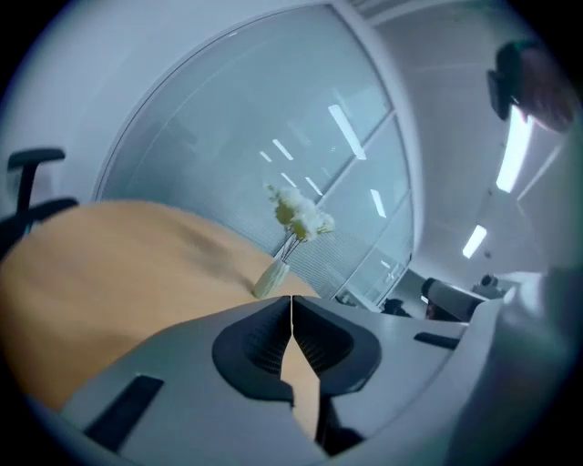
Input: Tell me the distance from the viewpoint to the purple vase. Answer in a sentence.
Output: I can't tell, because I don't see any purple vase.
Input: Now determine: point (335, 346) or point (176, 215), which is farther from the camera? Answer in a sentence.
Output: When point (335, 346) and point (176, 215) are compared by camera distance, the farther is point (176, 215).
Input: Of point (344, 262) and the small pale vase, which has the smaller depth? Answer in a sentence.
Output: Of point (344, 262) and the small pale vase, the one in front from the camera's view is the small pale vase.
